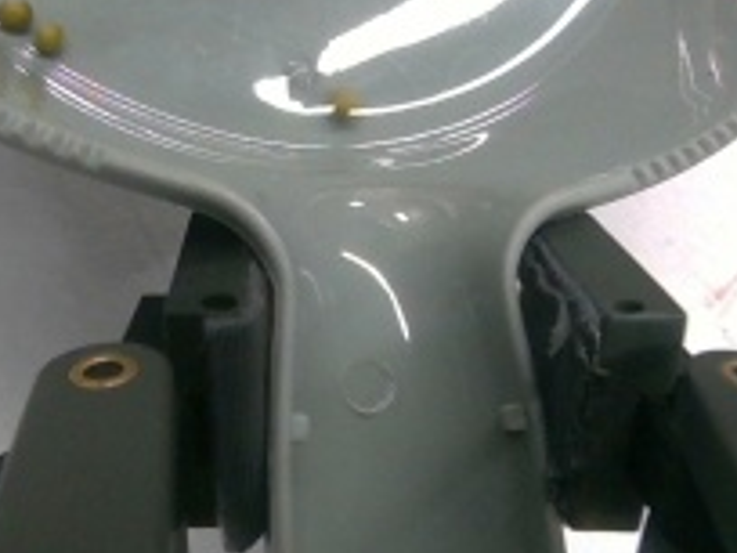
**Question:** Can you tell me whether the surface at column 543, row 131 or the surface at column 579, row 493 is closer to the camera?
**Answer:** surface at column 579, row 493

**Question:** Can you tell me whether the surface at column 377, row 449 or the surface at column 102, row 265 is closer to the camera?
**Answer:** surface at column 377, row 449

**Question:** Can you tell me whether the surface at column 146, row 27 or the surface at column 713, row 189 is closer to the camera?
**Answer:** surface at column 146, row 27

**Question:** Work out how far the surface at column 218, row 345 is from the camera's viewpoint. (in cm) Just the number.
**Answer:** 7.5

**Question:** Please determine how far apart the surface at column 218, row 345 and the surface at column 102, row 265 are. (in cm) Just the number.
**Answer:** 7.6

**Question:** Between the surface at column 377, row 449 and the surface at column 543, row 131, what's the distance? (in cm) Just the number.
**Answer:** 5.3

